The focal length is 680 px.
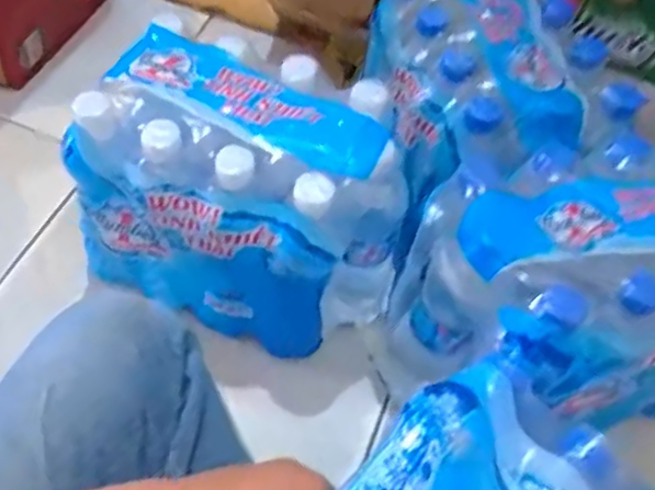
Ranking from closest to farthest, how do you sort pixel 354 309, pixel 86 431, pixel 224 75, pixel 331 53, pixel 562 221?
pixel 86 431 → pixel 562 221 → pixel 224 75 → pixel 354 309 → pixel 331 53

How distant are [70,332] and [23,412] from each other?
67mm

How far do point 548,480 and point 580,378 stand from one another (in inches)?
5.77

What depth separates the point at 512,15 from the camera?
639mm

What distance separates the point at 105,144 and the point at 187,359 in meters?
0.190

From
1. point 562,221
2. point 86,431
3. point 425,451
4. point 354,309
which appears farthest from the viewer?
point 354,309

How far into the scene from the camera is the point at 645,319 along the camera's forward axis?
19.76 inches

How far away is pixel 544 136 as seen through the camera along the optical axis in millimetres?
582

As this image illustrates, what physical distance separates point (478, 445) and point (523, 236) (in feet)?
0.537

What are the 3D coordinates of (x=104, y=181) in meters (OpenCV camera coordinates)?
(-0.188, -0.054, 0.560)

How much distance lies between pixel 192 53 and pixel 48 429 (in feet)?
1.069

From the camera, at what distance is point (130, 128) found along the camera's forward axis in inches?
21.72

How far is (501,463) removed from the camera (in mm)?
407

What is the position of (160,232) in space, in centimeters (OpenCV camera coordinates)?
(-14.3, -1.0, 57.2)

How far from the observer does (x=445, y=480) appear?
0.402 m

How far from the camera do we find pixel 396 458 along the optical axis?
409mm

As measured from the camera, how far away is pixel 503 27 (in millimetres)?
634

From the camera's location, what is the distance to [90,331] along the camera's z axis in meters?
0.501

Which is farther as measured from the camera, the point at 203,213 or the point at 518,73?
the point at 518,73

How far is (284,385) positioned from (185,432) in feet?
0.632

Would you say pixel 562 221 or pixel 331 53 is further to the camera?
pixel 331 53

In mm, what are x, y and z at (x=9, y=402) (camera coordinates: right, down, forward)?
(-229, 114, 472)

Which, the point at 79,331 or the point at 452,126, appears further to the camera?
the point at 452,126
